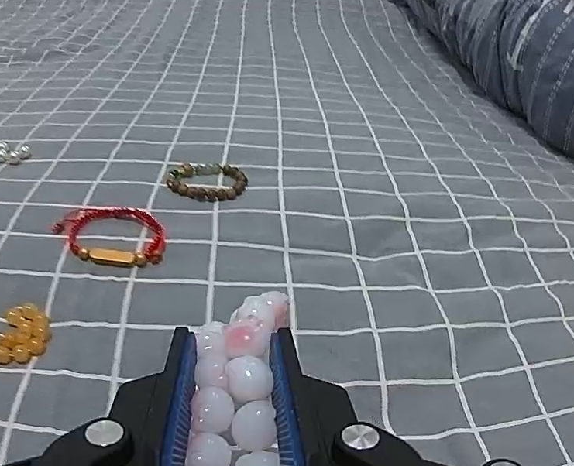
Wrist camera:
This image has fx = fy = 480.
### I need to know: is the spot at pixel (510, 99) nearer the camera than the spot at pixel (338, 439) is? Answer yes or no.
No

### Tell me the distance between the camera and the spot at pixel (144, 366). Measure in mm. No need to be exact. Write numbers in words.
Two hundred forty millimetres

### In terms of distance to the camera, which is greater: the spot at pixel (12, 63) or the spot at pixel (421, 262)?
The spot at pixel (12, 63)

### Depth estimate for the spot at pixel (341, 453), please. Measure in mm. No need to be exact. Write numbers in words.
Seventy-four millimetres

### How far is the spot at pixel (400, 282) from me, looking through this camera in mm? No need to be exact. Write numbers in words.
Three hundred nineteen millimetres

### How far apart are the spot at pixel (338, 439) and the spot at pixel (12, 63) in real space, point to point in mm? No need to be exact. Write numbers in words.
Seven hundred fourteen millimetres

